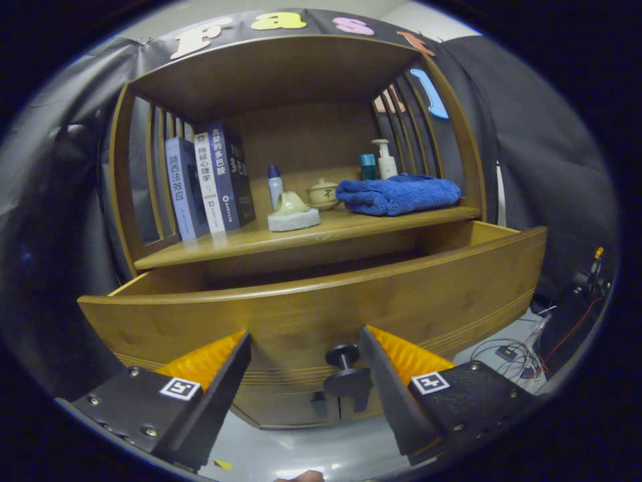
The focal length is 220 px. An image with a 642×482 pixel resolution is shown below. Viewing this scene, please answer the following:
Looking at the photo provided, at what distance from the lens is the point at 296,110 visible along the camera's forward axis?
0.53m

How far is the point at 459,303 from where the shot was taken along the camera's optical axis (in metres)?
0.15

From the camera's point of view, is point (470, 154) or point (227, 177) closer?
point (470, 154)

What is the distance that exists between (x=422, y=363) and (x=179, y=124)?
0.68m

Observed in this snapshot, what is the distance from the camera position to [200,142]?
377 mm

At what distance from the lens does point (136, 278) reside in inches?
8.48

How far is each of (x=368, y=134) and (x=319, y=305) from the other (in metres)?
0.63

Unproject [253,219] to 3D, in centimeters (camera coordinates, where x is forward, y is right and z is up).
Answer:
(54.8, -17.5, 6.4)

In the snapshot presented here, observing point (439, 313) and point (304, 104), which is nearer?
point (439, 313)

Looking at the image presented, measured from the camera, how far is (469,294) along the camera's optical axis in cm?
15.3

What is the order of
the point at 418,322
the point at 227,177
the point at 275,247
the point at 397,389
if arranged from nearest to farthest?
the point at 397,389
the point at 418,322
the point at 275,247
the point at 227,177

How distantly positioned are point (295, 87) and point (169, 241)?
51.2 centimetres

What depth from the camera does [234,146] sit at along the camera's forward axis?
1.483ft

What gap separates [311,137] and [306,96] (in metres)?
0.15

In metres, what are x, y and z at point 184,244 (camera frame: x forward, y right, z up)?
(0.350, -0.252, -0.004)

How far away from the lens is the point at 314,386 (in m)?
0.15

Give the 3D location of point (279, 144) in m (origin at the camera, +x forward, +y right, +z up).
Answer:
(0.553, -0.110, 0.311)

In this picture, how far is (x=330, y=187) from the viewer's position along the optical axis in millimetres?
483

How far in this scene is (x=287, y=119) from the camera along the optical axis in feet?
1.76

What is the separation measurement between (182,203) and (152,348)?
0.35 m

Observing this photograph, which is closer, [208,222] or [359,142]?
[208,222]

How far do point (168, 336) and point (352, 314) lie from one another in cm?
14.9

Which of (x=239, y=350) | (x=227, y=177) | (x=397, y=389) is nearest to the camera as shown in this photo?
(x=397, y=389)
